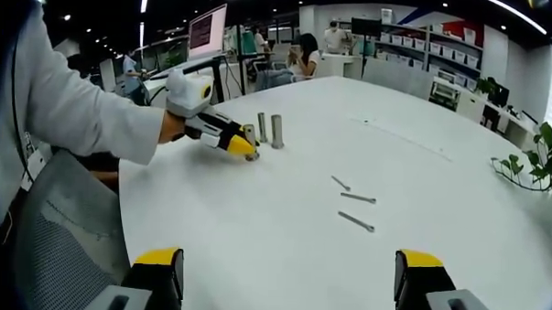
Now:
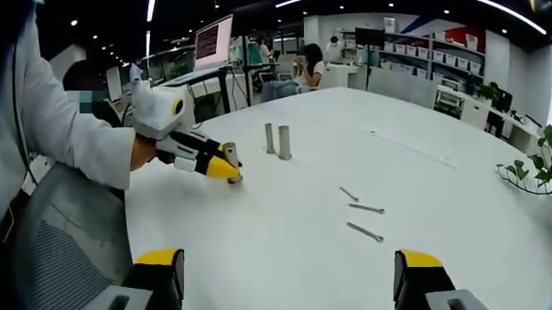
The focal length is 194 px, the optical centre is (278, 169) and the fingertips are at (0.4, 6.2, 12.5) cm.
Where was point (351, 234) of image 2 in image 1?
[343, 224]
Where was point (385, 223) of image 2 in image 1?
[378, 214]
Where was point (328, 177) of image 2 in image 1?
[320, 166]
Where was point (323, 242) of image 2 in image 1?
[315, 232]
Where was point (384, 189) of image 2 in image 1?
[377, 180]
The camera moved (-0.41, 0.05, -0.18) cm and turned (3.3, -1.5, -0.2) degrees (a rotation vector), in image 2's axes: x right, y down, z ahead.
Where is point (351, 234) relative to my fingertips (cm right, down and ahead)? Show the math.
Match in image 1: (343, 224)
Lens distortion: small
Without the rotation = (343, 224) rotated by (-3.3, 1.5, 0.2) degrees = (350, 237)
Parallax in y = 237 - 234 = 3 px, too small to triangulate
Depth by eye ≈ 21.9 cm
Right of the camera ≈ 9.0 cm
Down from the camera ≈ 8.0 cm
Offset = (right, down, depth) - fingertips = (9.0, 8.0, 21.9) - (0.4, 6.2, 12.5) = (8.6, 1.8, 9.4) cm
Between the fingers? no
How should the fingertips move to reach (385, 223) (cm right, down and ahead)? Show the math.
Match in image 1: (378, 214)
Lens distortion: too large to triangulate
Depth by eye ≈ 22.4 cm
Right of the camera ≈ 14.4 cm
Down from the camera ≈ 7.2 cm
Offset = (right, down, depth) - fingertips = (14.4, 7.2, 22.4) - (0.4, 6.2, 12.5) = (14.0, 1.0, 9.9) cm
Between the fingers? no
